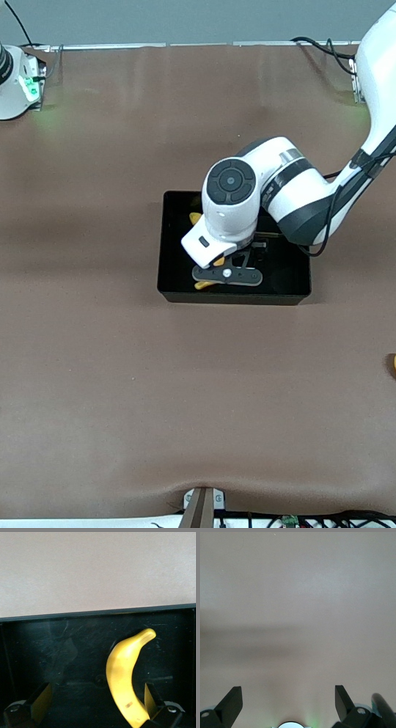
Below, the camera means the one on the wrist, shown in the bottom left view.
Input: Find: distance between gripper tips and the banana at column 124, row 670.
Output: 2.4 inches
